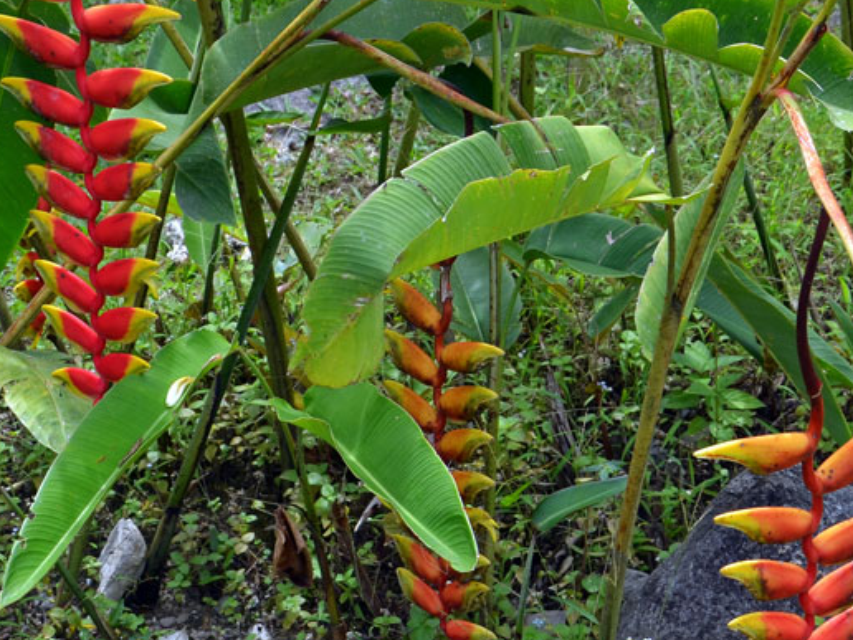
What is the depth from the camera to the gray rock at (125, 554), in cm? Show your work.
Opposite edges: (137, 524), (103, 599)
Real size across the line of sight ≈ 10.7 cm
Apparent size = sqrt((137 - 103)^2 + (599 - 524)^2) = 82 px
Focal length ≈ 1390 px
Distance from the camera = focal length * real size / apparent size = 1390 * 10.7 / 82 = 181.4 cm
